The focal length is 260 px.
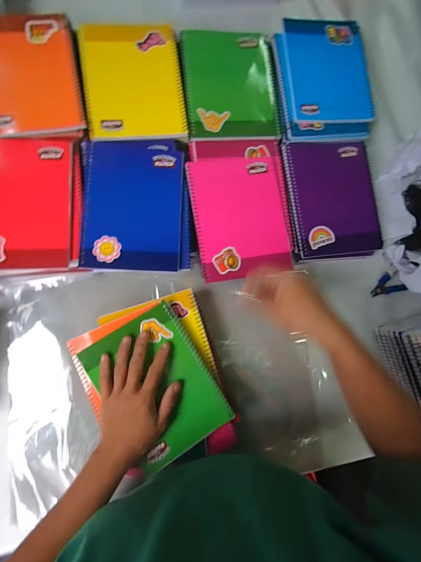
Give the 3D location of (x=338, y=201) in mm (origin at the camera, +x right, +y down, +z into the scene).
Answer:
(225, -140, 462)

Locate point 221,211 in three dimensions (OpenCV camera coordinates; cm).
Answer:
(1.7, -11.2, 42.2)

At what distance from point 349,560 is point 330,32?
71.8 cm

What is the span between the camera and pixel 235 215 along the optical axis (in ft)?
1.403

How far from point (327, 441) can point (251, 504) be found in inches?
11.10

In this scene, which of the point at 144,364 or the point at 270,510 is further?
the point at 144,364

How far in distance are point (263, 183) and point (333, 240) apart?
0.494 feet

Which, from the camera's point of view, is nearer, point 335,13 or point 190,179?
point 190,179

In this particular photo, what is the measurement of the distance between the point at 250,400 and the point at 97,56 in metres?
0.618

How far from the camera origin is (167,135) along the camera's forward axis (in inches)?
16.92

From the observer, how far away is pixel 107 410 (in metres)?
0.346

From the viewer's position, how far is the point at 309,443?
1.453 ft

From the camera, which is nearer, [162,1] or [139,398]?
[139,398]

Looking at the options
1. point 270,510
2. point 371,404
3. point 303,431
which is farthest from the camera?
point 303,431

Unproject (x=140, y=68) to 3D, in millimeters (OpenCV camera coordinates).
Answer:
(-116, -352, 434)

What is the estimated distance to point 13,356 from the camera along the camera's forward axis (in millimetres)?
407

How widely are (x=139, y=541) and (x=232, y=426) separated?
219 millimetres

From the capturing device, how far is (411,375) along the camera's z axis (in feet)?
1.379

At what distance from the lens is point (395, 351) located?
1.447 ft

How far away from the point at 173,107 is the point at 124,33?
6.05 inches

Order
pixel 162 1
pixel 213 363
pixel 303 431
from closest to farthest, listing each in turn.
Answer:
pixel 213 363 → pixel 303 431 → pixel 162 1

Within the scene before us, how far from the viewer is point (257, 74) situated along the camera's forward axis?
475 mm

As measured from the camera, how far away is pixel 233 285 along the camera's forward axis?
45.8cm
